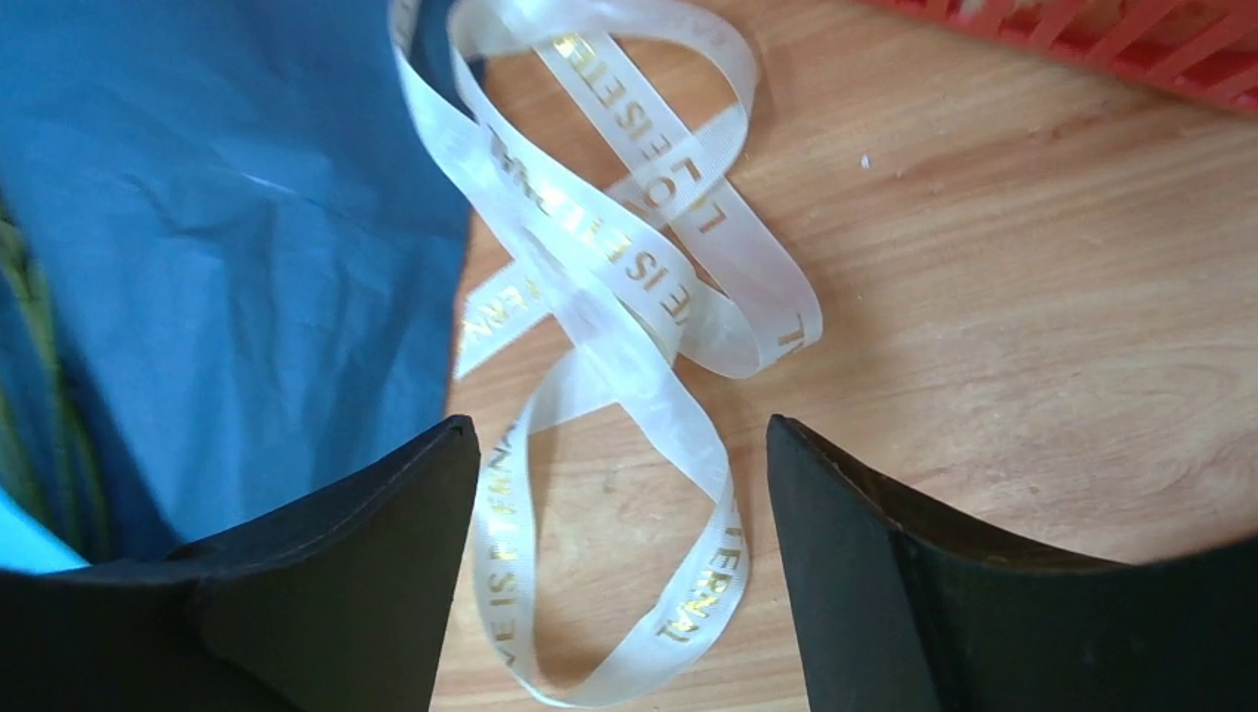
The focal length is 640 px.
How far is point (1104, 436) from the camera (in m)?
0.18
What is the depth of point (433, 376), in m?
0.25
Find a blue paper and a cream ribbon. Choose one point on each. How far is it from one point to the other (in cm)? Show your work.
Blue paper: at (238, 208), depth ≈ 22.5 cm
Cream ribbon: at (600, 273), depth ≈ 21.8 cm
Offset in the image plane ≈ 13.2 cm
Depth offset = 22.5 - 21.8 = 0.7 cm
Straight-line distance = sqrt(offset in the image plane^2 + depth offset^2) = sqrt(13.2^2 + 0.7^2) = 13.2 cm
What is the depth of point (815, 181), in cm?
20.8
